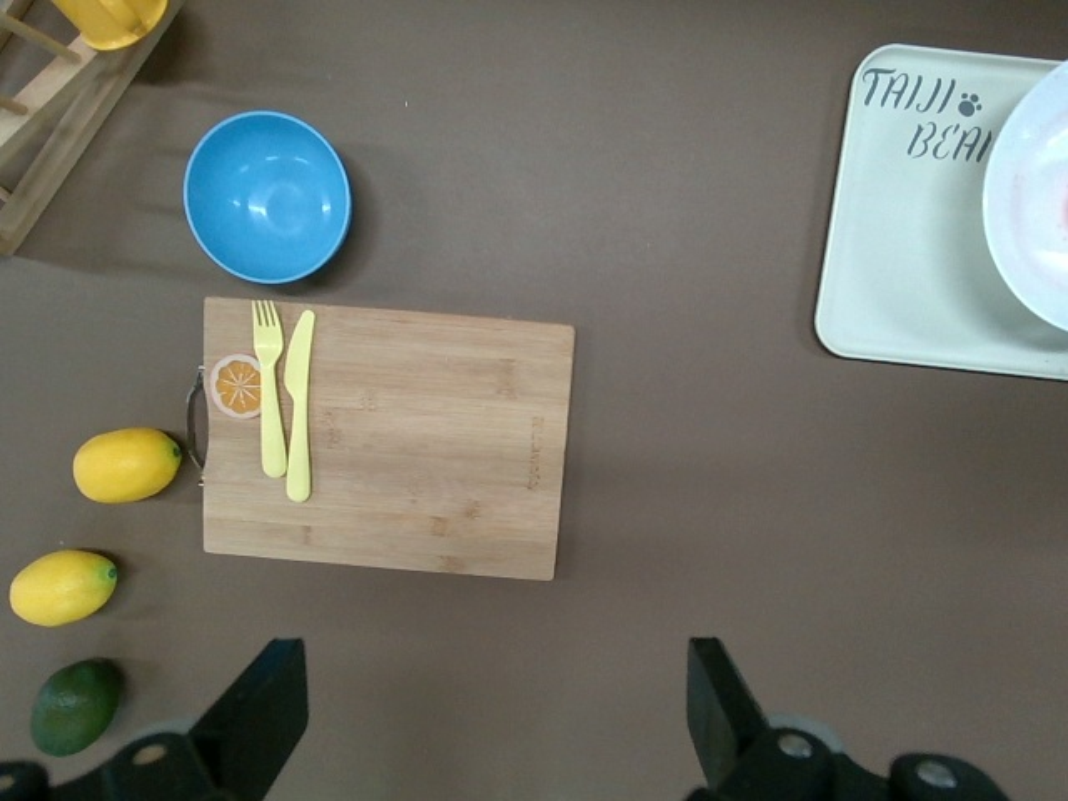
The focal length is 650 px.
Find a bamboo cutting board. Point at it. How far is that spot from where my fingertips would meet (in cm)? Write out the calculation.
Where the fingertips would meet: pixel (498, 652), depth ≈ 16.4 cm
Bamboo cutting board: pixel (394, 439), depth ≈ 58.4 cm
Forward = object depth − fingertip depth = 58.4 − 16.4 = 42.0 cm
Right of the fingertips ≈ -12.0 cm
Down from the fingertips ≈ -3.3 cm
Distance = √(forward² + right² + down²) = √(42.0² + (-12.0)² + (-3.3)²) = 43.8 cm
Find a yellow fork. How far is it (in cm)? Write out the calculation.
Location: (269, 389)
Edges: (266, 302), (276, 478)
Span in pixels = √((276 − 266)² + (478 − 302)²) = 176 px
True span ≈ 15.8 cm
Distance from the camera = focal length × true span ÷ span in pixels = 650 × 15.8 ÷ 176 = 58.4 cm
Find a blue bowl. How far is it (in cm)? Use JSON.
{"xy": [269, 196], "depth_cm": 55.4}
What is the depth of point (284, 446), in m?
0.58
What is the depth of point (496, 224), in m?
0.57
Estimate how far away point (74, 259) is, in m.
0.57
